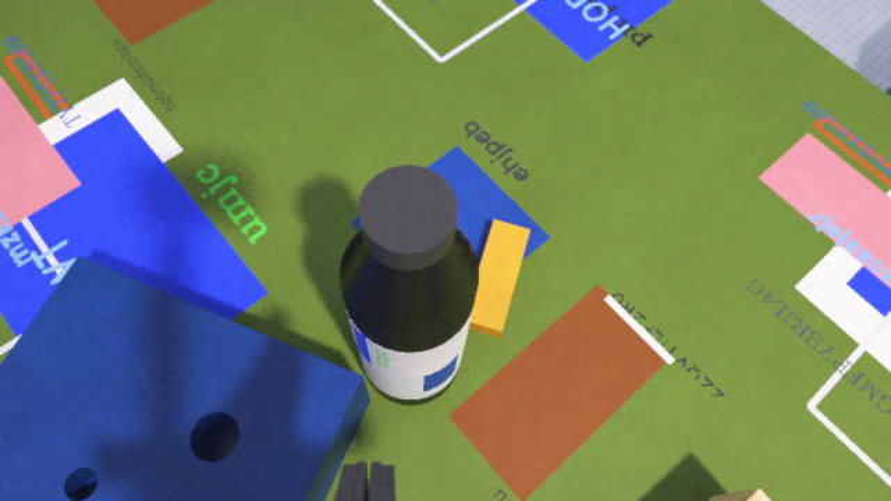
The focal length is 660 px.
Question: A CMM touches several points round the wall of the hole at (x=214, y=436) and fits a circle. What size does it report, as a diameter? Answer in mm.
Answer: 20

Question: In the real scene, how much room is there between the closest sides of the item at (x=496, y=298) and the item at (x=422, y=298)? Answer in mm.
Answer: 6

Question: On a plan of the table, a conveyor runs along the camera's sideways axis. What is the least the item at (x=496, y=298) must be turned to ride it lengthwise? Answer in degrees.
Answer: 73

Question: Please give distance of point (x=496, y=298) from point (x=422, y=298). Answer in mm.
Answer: 139

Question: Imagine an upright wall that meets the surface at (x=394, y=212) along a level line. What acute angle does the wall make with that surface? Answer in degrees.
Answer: 90

